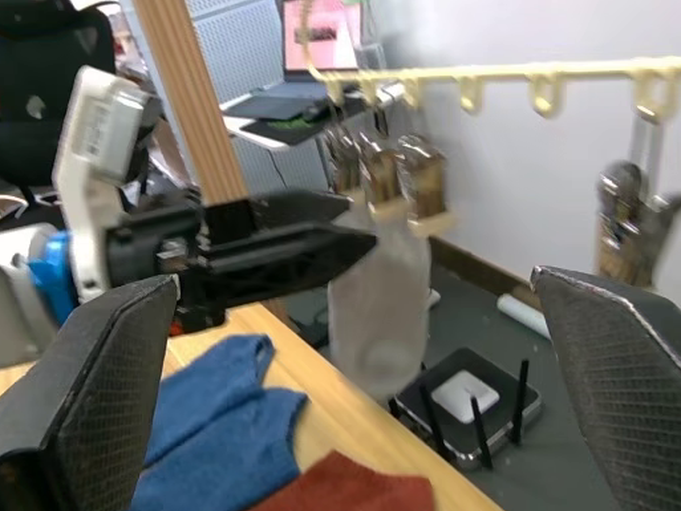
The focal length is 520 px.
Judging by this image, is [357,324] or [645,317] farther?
[357,324]

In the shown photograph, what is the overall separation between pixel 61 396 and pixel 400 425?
351mm

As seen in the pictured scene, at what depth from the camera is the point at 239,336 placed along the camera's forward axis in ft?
1.661

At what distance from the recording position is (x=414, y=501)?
1.079 feet

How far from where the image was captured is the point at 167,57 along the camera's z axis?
50.1 centimetres

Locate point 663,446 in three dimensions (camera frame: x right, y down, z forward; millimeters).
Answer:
(42, 25, 71)

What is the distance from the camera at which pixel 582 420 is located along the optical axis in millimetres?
93

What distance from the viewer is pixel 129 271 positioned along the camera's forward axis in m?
0.224

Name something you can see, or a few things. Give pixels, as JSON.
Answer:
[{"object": "wifi router", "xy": [471, 400]}]

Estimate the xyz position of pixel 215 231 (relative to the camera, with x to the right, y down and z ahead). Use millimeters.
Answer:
(-62, -12, 253)

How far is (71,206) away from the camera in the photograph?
0.728 feet

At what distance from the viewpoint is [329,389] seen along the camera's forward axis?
43.5cm

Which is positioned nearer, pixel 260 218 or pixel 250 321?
pixel 260 218

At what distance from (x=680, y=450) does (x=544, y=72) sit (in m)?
0.175

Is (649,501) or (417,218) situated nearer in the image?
(649,501)

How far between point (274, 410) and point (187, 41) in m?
0.364

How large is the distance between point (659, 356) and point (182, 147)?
53.1cm

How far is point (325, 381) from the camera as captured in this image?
44.3 centimetres
